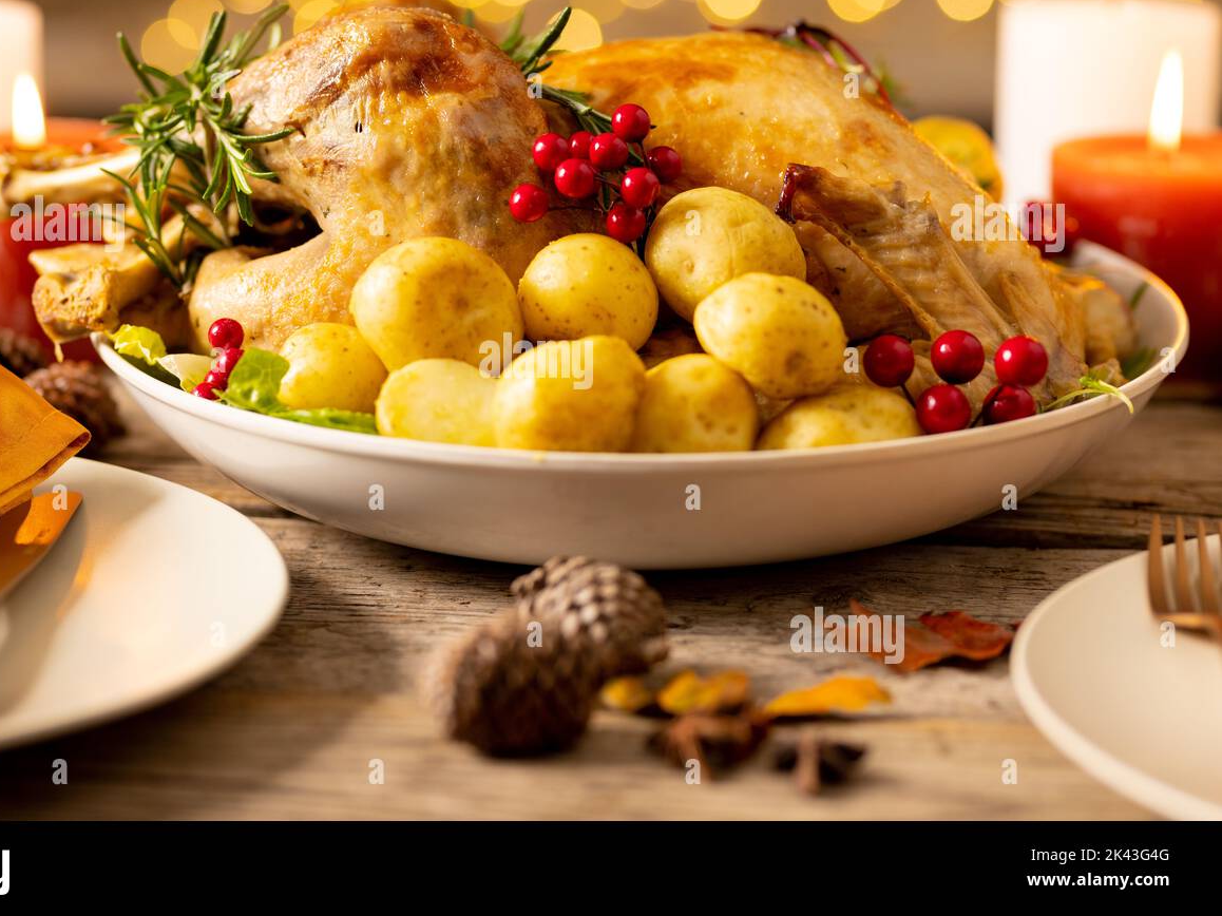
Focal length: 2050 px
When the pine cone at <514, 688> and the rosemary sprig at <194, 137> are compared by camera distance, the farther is the rosemary sprig.
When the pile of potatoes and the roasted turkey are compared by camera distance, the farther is the roasted turkey.
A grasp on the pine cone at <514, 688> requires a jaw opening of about 4.2 centimetres.
